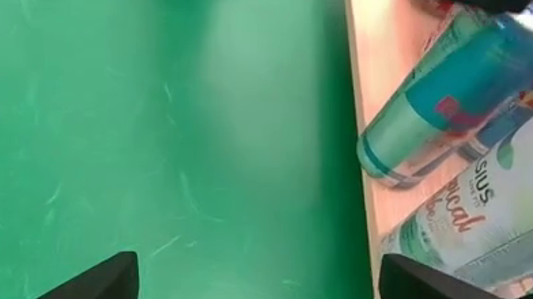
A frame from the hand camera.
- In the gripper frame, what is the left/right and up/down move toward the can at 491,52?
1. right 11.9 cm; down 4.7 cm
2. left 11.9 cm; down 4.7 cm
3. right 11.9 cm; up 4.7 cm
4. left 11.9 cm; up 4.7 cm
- 3
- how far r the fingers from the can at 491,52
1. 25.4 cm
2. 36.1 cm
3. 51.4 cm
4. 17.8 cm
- 4
